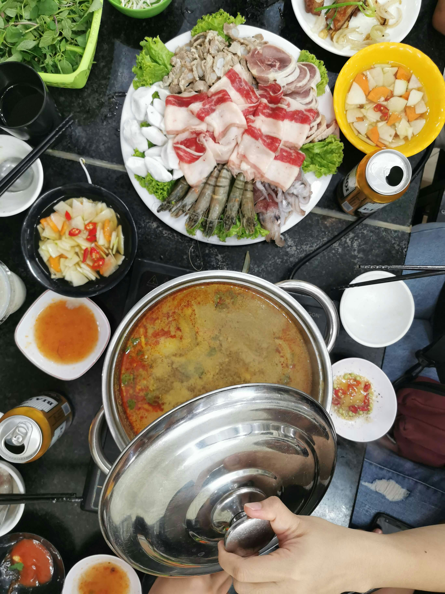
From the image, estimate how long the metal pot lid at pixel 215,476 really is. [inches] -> Maybe 9.8 in.
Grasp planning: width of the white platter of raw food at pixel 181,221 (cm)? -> Looks like 31.4 cm.
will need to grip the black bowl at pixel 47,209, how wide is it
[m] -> About 0.156 m.
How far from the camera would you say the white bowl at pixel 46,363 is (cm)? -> Around 62.0 cm.
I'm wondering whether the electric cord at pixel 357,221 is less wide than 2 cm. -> Yes
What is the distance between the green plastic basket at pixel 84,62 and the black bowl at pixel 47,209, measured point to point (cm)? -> About 20.5 cm.
